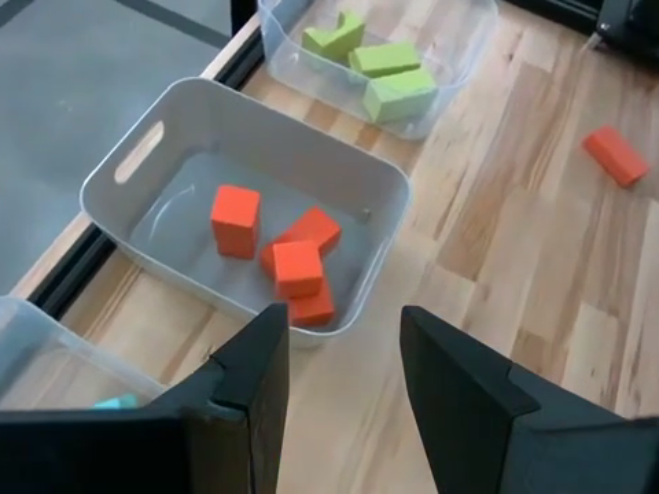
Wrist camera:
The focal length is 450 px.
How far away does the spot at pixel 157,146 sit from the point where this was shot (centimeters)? About 33.9 centimeters.
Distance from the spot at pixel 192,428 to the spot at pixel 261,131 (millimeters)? 327 millimeters
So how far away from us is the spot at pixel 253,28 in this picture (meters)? It's 0.455 meters away.
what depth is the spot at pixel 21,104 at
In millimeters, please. Somewhere near 1408 millimeters.
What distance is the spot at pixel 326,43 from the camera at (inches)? I'd estimate 16.9 inches.
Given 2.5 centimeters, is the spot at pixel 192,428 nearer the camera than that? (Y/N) N
